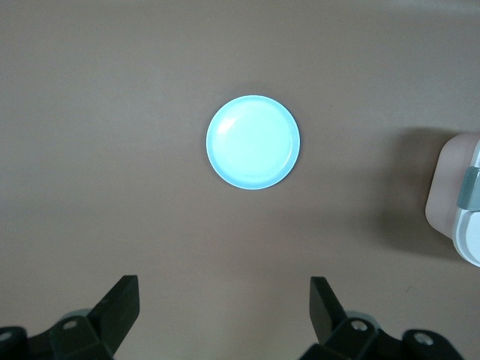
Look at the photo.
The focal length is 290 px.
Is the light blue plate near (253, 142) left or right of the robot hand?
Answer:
Right!
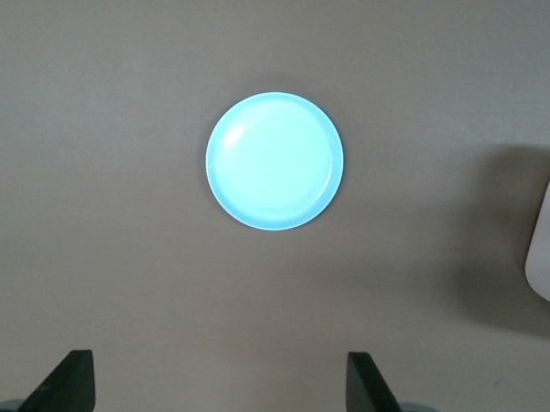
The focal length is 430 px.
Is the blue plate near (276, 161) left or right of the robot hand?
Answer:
Right!
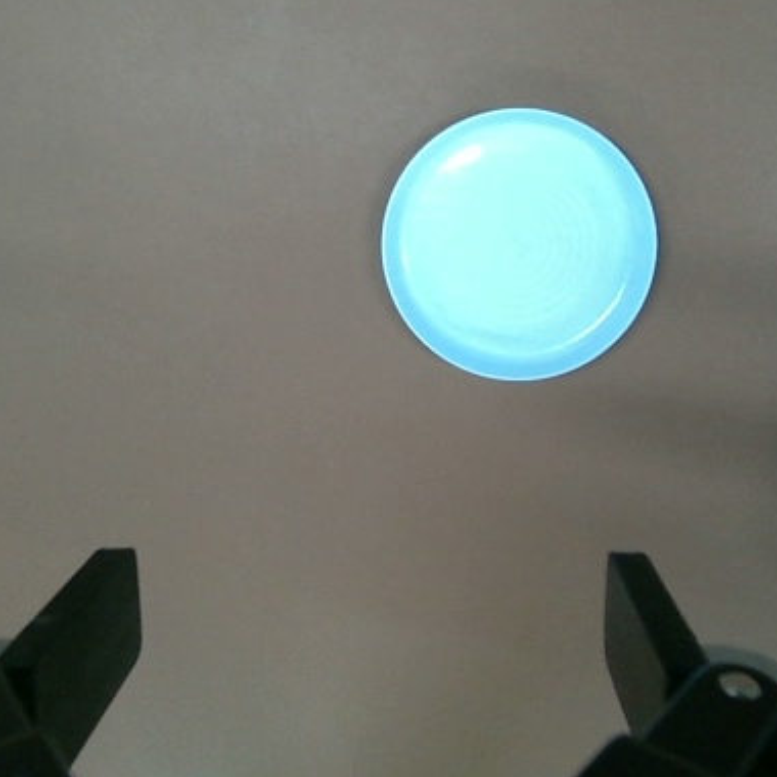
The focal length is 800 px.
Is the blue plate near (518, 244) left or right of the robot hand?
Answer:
Right!
